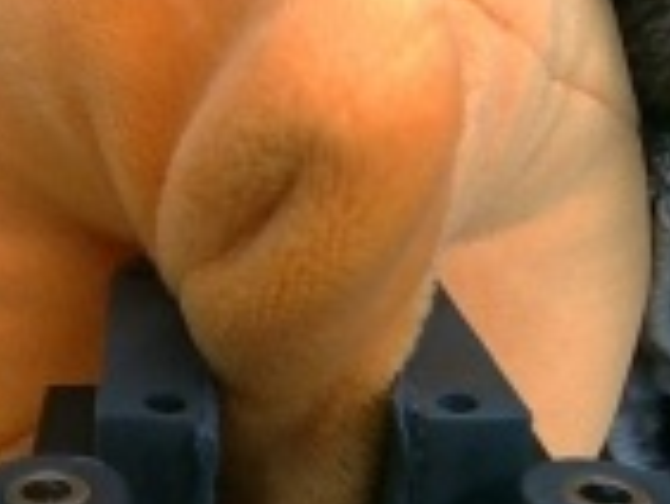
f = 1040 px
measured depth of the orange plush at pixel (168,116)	3 inches
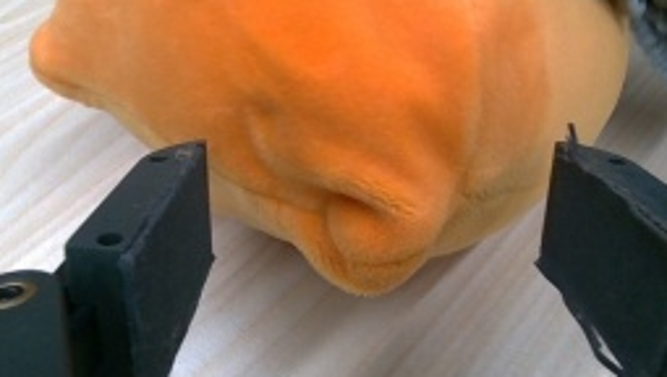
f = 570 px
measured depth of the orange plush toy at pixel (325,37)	4 inches
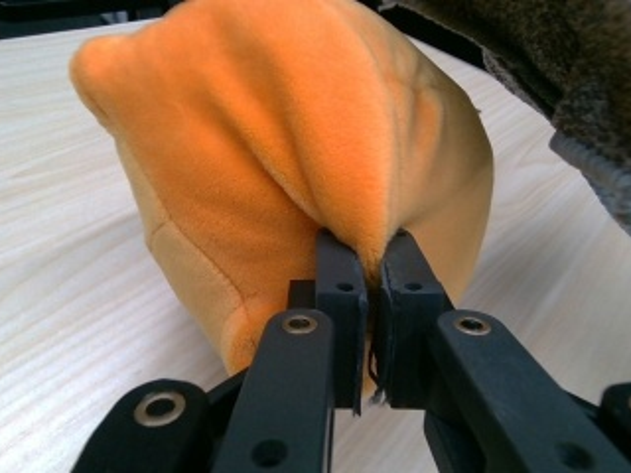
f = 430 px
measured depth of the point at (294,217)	4 inches
